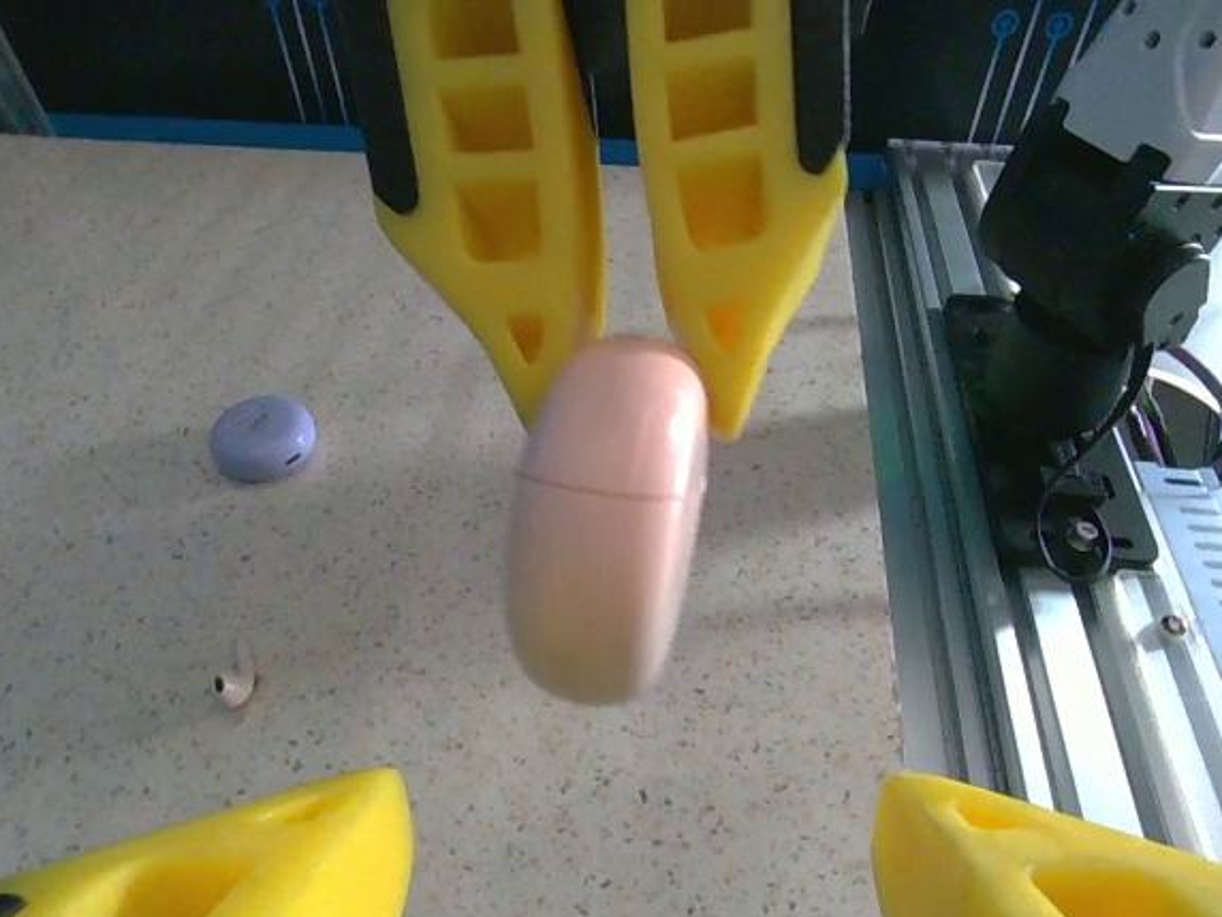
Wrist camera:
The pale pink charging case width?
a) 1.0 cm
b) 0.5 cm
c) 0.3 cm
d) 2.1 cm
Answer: d) 2.1 cm
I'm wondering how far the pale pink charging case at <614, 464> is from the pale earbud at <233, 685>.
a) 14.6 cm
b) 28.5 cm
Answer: b) 28.5 cm
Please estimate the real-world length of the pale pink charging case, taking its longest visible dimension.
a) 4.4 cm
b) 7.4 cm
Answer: a) 4.4 cm
